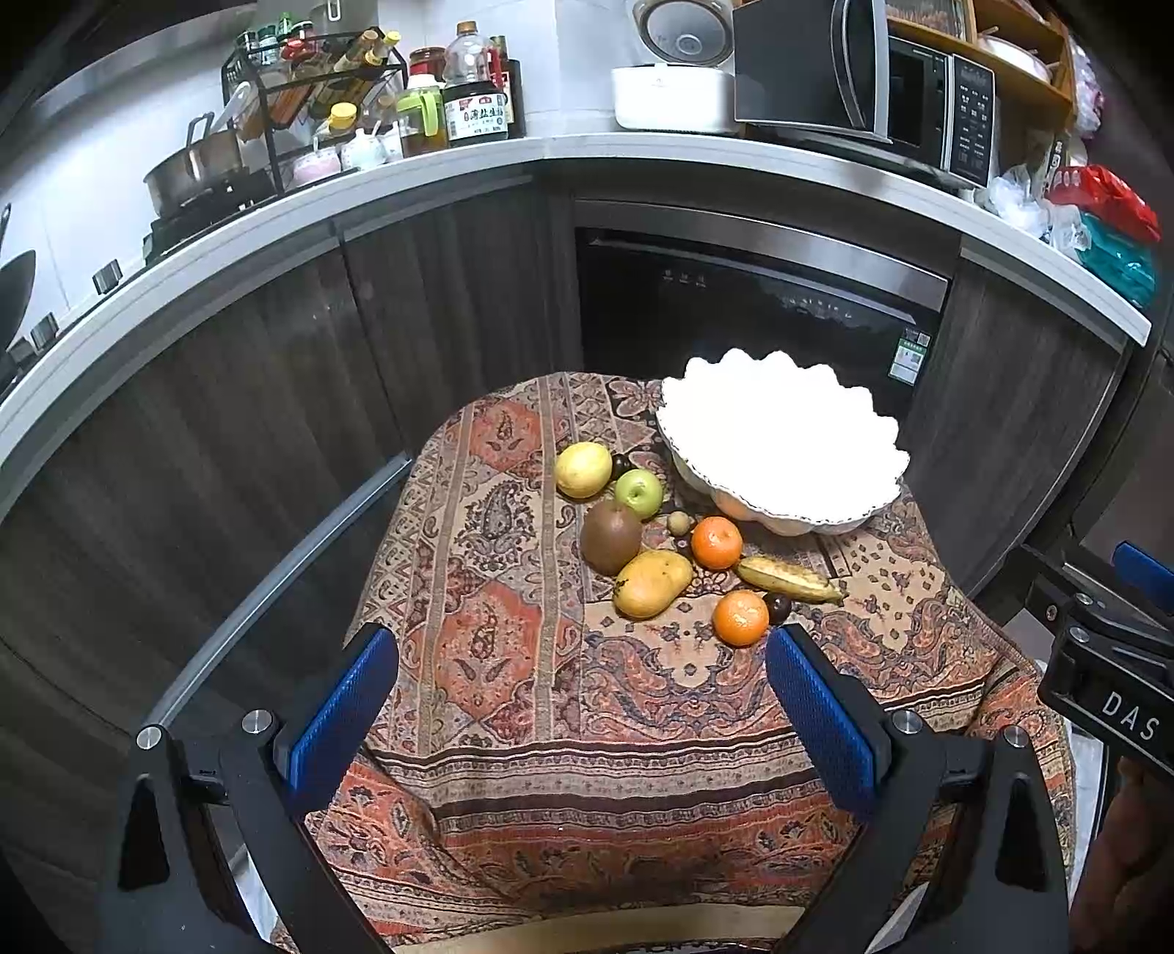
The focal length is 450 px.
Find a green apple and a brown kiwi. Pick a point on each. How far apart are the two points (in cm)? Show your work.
Green apple: at (637, 488), depth ≈ 42.2 cm
Brown kiwi: at (609, 541), depth ≈ 37.0 cm
Difference in the image plane ≈ 5.4 cm
Depth difference = 42.2 - 37.0 = 5.2 cm
Straight-line distance = √(difference in the image plane² + depth difference²) = √(5.4² + 5.2²) = 7.5 cm
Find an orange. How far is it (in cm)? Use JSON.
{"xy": [739, 614], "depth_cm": 32.9}
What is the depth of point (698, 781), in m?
0.27
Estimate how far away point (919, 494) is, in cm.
61.7
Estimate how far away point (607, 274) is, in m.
0.70
